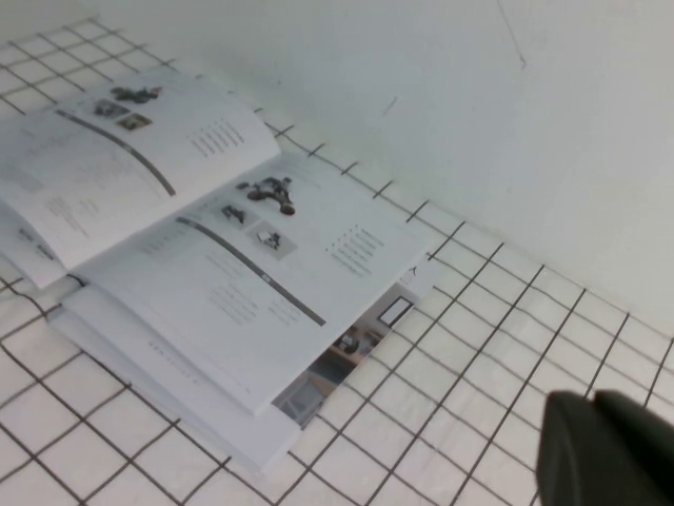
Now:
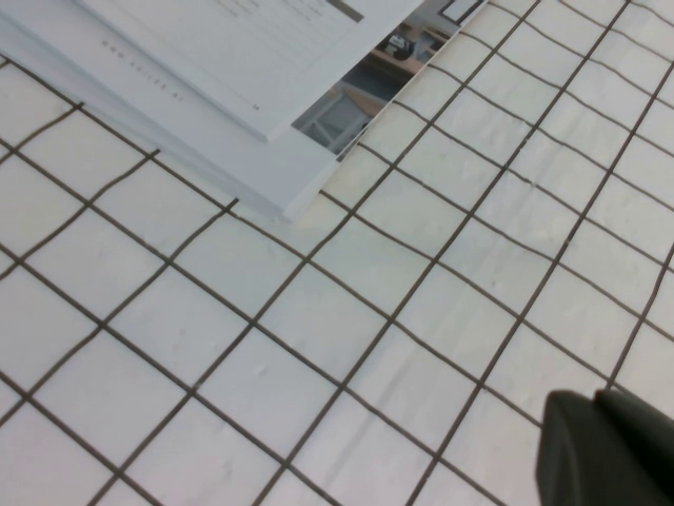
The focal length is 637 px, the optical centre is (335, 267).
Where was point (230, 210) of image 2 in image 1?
[224, 465]
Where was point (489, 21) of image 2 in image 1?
[412, 323]
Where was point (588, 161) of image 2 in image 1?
[475, 432]
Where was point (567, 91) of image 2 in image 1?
[463, 377]
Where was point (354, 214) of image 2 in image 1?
[310, 470]
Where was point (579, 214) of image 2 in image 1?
[467, 474]
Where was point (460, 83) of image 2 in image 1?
[389, 370]
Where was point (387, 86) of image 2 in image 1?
[338, 373]
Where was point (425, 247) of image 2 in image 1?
[358, 498]
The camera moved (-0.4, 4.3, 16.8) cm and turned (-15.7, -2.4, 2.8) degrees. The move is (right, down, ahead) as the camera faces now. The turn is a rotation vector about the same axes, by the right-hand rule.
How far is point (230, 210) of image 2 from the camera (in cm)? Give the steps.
In image 1: (224, 465)
Lens distortion: small
Without the rotation = (224, 465) rotated by (15.7, 2.4, -2.8) degrees = (261, 288)
Parallax in y = 288 - 210 = 78 px
Pixels from centre = 288 - 267 = 21 px
Depth = (focal length × move down - pixels from centre × move ahead) / parallax = (637 × 4.3 - 21 × 16.8) / 78 = (2739.1 - 352.8) / 78 = 2386.3 / 78 = 30.6 cm
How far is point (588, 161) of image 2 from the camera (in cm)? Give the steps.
In image 1: (475, 432)
Lens distortion: small
Without the rotation = (475, 432) rotated by (15.7, 2.4, -2.8) degrees = (502, 247)
Parallax in x = 502 - 588 = -86 px
Pixels from centre = 502 - 335 = 167 px
Depth = (focal length × move right - pixels from centre × move ahead) / parallax = (637 × (-0.4) - 167 × 16.8) / (-86) = (-254.8 - 2805.6) / (-86) = -3060.4 / (-86) = 35.6 cm
